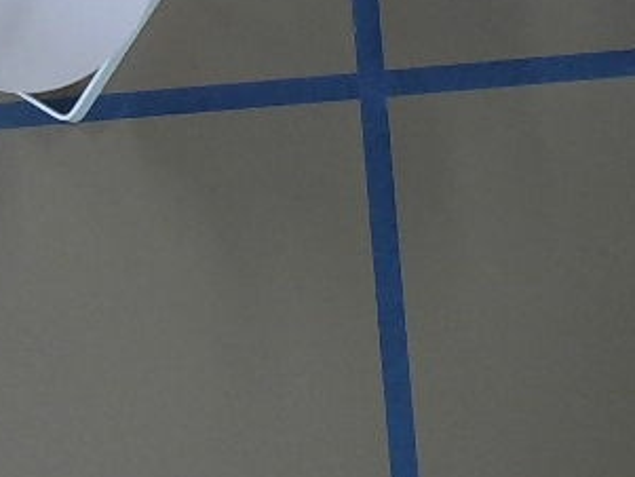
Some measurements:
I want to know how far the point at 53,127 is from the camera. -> approximately 360 mm
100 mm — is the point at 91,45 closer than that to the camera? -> no
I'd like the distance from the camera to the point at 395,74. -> approximately 360 mm
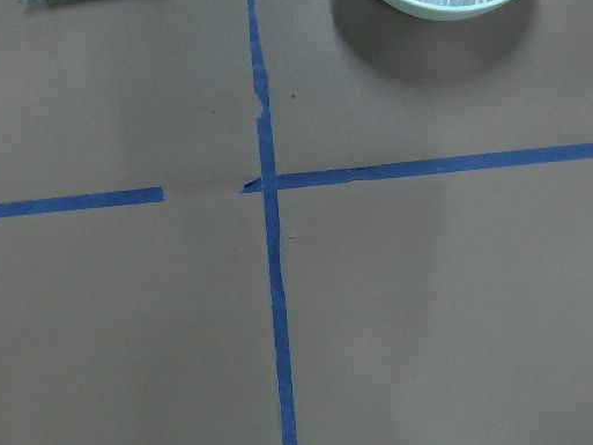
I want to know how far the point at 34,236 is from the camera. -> approximately 372 mm
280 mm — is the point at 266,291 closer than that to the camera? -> no
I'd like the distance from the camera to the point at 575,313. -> approximately 336 mm
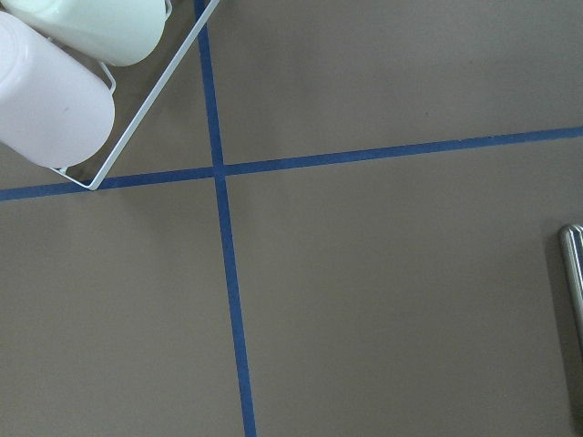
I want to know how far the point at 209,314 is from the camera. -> approximately 379 mm
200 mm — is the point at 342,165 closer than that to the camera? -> no
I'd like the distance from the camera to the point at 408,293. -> approximately 397 mm
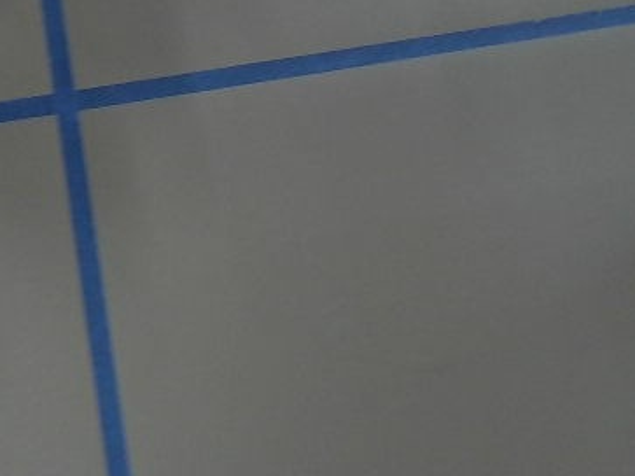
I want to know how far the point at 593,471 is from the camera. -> approximately 396 mm
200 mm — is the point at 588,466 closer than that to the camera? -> no
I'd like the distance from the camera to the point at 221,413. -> approximately 373 mm
